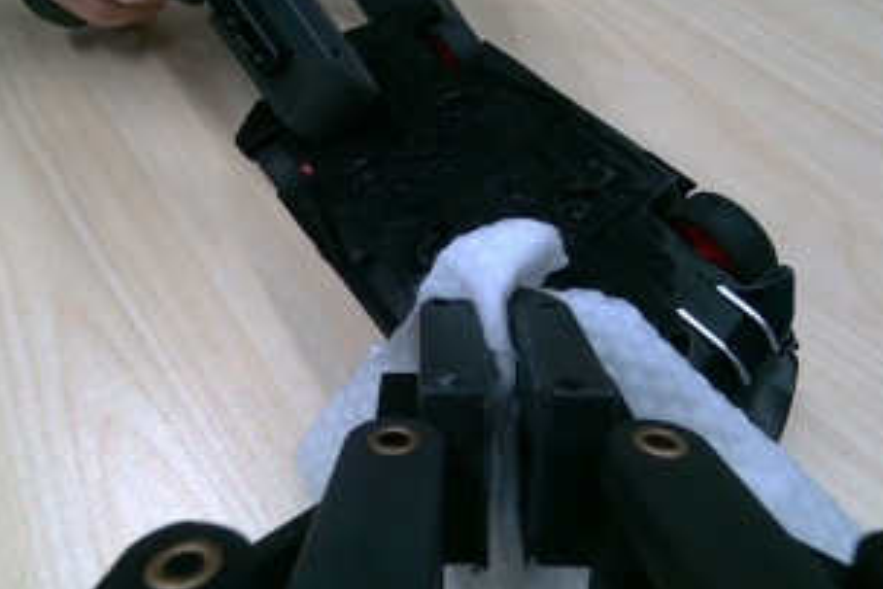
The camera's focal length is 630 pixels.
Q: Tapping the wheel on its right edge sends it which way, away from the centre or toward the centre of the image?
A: toward the centre
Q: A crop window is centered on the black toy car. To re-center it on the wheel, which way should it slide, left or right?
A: right
